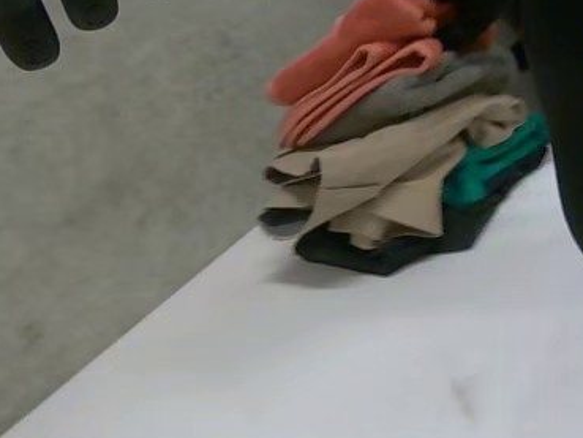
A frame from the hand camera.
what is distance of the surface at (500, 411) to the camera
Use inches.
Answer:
Roughly 14.1 inches.
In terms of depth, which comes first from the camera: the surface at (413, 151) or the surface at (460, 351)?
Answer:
The surface at (460, 351).
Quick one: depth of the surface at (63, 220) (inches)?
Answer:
Roughly 29.4 inches.
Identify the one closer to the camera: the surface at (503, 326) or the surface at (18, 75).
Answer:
The surface at (503, 326).
